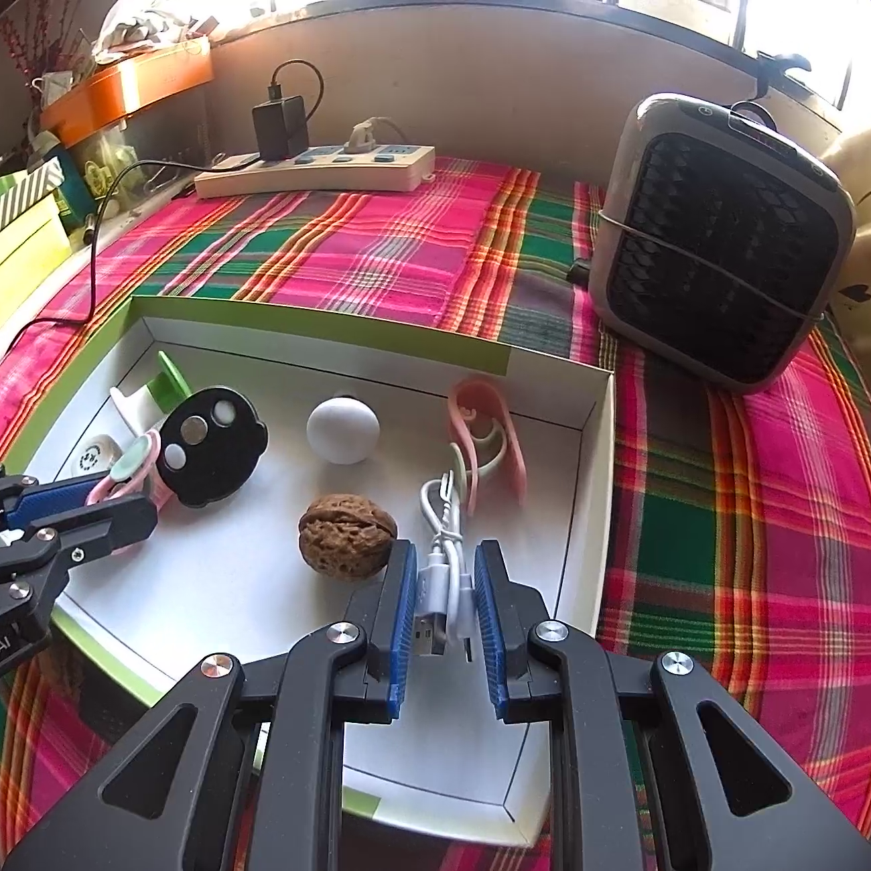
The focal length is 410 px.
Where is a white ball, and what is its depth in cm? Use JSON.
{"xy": [341, 427], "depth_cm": 13.5}
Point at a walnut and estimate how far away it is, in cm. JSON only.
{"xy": [344, 533], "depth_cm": 11.2}
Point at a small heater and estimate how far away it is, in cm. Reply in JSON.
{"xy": [724, 240], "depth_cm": 12.2}
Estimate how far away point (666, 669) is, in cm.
6.3
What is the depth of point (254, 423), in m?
0.139
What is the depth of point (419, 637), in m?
0.108
